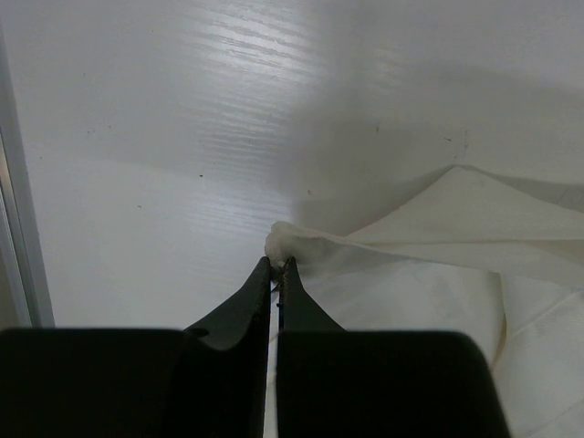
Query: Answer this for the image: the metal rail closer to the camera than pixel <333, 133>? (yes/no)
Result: No
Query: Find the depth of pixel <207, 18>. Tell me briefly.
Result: About 5.8 in from the camera.
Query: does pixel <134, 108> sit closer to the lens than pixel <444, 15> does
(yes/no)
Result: No
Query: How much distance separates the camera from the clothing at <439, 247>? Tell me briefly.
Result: Roughly 6.9 in from the viewpoint.
